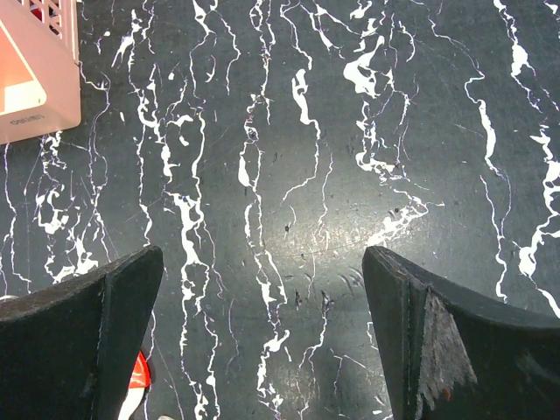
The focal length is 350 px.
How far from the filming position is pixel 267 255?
0.902 feet

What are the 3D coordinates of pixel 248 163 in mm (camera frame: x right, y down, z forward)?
(-28, -42, 293)

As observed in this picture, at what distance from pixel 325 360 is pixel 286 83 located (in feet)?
0.754

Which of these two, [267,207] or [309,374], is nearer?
[309,374]

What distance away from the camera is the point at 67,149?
322mm

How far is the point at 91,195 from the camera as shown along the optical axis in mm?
309

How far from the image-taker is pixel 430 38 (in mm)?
290

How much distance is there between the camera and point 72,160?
1.046 ft

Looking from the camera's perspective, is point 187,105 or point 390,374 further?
point 187,105

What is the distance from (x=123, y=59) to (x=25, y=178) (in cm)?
14.7

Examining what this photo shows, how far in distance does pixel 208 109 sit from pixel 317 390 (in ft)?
0.811

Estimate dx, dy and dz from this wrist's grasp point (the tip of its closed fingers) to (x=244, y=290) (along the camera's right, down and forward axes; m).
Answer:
(-0.020, 0.045, 0.123)

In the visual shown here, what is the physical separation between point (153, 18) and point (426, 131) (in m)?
0.280

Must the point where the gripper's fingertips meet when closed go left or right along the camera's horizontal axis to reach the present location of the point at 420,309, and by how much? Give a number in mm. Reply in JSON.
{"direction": "right", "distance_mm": 46}

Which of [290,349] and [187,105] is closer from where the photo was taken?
[290,349]

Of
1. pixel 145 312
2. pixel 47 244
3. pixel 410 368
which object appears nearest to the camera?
pixel 410 368

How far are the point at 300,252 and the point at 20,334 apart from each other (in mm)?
217

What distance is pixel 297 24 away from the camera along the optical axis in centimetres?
31.1

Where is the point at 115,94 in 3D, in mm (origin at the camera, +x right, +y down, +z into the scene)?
(-158, -113, 326)

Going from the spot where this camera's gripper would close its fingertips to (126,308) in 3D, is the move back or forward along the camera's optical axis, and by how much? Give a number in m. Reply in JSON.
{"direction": "back", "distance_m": 0.039}

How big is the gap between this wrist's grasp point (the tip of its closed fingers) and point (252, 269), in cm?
12.9

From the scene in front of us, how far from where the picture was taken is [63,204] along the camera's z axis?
0.311 metres

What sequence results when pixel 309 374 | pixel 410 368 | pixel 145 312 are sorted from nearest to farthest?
pixel 410 368 < pixel 145 312 < pixel 309 374

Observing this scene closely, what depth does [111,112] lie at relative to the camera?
0.323 meters

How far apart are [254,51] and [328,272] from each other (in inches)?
8.20

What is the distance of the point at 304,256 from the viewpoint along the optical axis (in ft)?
0.888

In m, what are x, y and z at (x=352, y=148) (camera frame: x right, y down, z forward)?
(0.058, -0.053, 0.282)
